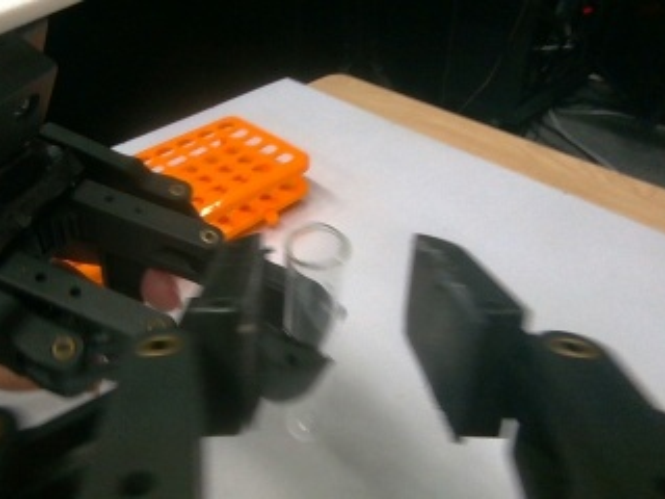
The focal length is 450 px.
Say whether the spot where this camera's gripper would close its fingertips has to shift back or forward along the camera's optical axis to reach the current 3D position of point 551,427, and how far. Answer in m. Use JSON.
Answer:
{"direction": "back", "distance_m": 0.052}

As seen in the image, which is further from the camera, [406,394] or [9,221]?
[406,394]

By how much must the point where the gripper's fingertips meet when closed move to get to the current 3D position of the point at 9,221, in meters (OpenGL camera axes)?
(-0.090, 0.014, -0.006)

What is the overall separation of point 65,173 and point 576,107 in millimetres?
2108

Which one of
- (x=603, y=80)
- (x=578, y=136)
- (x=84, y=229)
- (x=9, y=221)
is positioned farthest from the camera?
(x=603, y=80)

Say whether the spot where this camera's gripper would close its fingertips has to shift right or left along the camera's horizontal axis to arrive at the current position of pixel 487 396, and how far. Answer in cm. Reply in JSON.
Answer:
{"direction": "right", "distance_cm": 2.8}

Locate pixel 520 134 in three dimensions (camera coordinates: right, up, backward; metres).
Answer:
(0.688, 0.426, -1.727)

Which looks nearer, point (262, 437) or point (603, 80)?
point (262, 437)

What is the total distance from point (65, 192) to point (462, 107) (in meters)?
1.586

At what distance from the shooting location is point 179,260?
0.148 metres

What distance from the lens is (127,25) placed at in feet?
2.873

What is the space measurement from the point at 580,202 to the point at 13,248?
41.7 centimetres

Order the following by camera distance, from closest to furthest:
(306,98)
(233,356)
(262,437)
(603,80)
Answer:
(233,356) < (262,437) < (306,98) < (603,80)

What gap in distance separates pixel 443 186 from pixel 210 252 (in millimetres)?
323

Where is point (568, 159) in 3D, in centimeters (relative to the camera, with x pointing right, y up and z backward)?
(24.6, 9.5, -49.5)

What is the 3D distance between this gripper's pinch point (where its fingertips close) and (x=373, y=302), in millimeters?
218

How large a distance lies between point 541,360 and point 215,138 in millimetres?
395

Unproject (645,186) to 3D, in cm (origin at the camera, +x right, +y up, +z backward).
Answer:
(29.6, 6.0, -45.5)

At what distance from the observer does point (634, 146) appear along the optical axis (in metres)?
1.654

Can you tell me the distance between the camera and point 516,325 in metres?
0.075

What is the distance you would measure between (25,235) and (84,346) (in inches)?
1.78

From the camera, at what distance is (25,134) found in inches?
5.19

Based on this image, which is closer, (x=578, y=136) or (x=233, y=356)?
(x=233, y=356)

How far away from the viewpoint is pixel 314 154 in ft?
1.570

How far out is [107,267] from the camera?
0.514ft

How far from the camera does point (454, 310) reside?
0.082m

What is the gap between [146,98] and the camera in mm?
967
